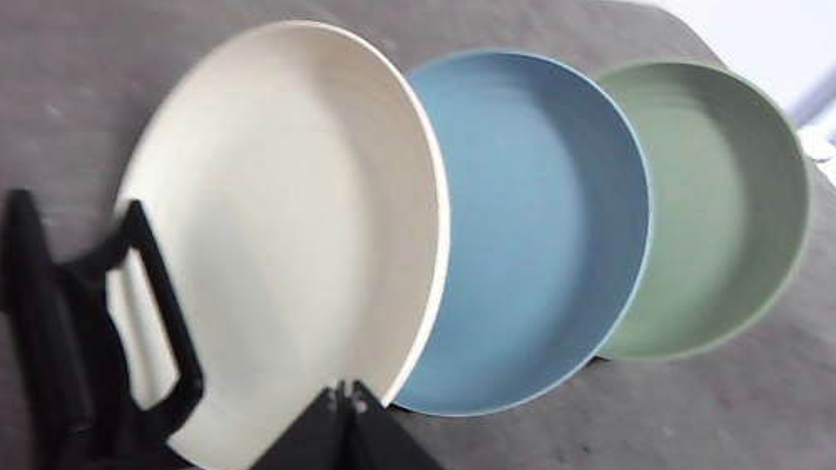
Q1. What is the projected distance from the fingertips to the blue plate near (542, 153) along the approach direction?
A1. 0.29 metres

Q2. Figure out whether the green plate near (721, 148) lies left or right of the hand.
A2. right

Q3. Determine whether the gripper is lined up with the blue plate near (542, 153) to a tolerance of 0.051 metres.
A3. no

Q4. remaining fingertip advance to the green plate near (721, 148)?
A4. 0.37 metres

